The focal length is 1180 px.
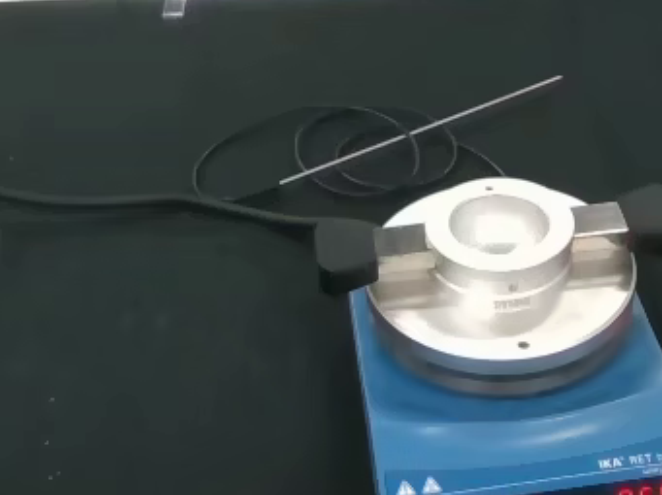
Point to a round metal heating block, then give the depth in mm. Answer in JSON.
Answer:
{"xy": [501, 276], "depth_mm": 574}

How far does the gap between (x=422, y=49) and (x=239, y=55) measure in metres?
0.148

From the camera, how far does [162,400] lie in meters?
0.686

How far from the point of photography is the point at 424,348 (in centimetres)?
57.8

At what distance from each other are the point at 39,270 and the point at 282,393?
0.199 meters

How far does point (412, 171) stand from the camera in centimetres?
84.0

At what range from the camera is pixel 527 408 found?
1.892ft

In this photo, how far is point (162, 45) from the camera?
996 mm

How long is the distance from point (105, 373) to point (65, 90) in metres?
0.324

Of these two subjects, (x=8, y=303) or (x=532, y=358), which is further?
(x=8, y=303)

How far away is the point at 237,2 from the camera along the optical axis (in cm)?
104.8

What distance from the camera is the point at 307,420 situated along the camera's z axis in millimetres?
665

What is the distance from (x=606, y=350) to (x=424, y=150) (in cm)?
30.3

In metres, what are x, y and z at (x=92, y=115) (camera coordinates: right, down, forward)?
(-0.180, -0.100, 0.922)

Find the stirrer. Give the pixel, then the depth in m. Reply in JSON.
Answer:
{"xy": [527, 455], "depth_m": 0.561}

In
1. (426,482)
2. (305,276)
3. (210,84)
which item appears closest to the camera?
(426,482)

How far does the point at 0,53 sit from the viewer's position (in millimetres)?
1000

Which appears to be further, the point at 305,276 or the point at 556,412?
the point at 305,276

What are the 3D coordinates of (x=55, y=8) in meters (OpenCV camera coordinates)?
(-0.235, -0.206, 1.054)
